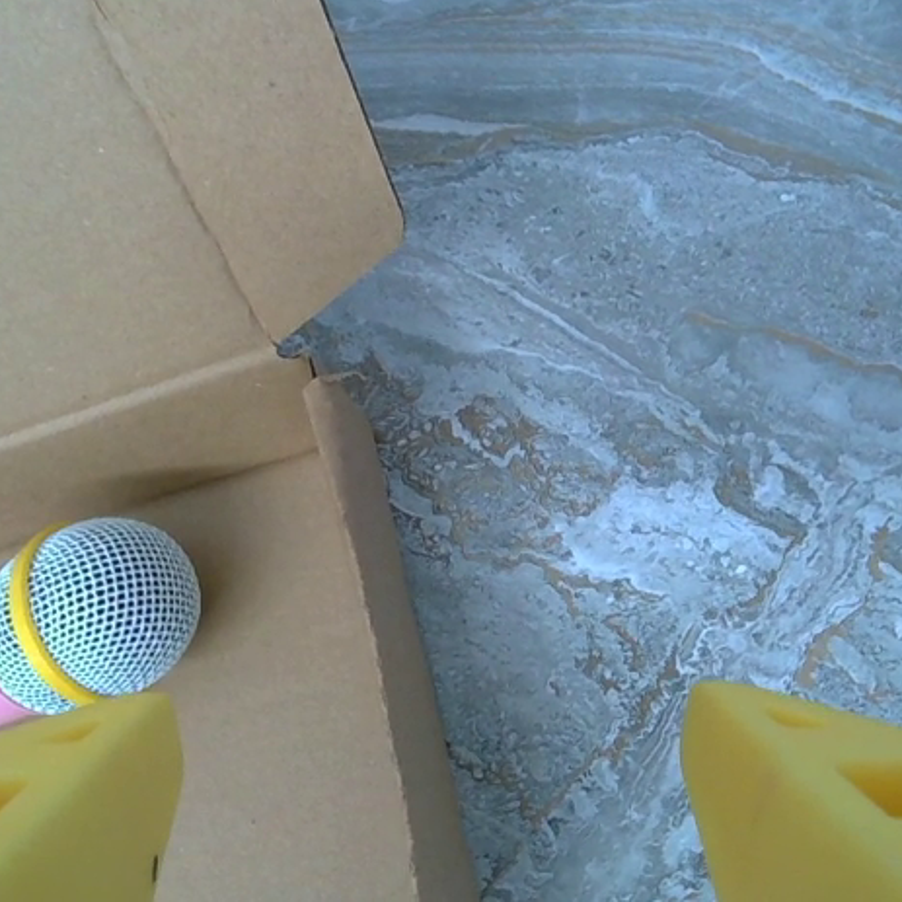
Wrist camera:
Which way in the onboard image, up or down, gets the tool pointing at the box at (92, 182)?
A. up
B. down
Answer:
A
How far left or right should I steer the arm to line up with the microphone?
A. left by 82mm
B. right by 82mm
Answer:
A
Need the left-right offset of the box wrt the fingertips.
A. right by 67mm
B. left by 67mm
Answer:
B
Estimate how much forward motion is left before the fingertips draw level with the box.
A. 90mm
B. 148mm
Answer:
A
Quick check: fingertips to the microphone, along the approach axis, how far?
A. 37mm
B. 79mm
Answer:
B
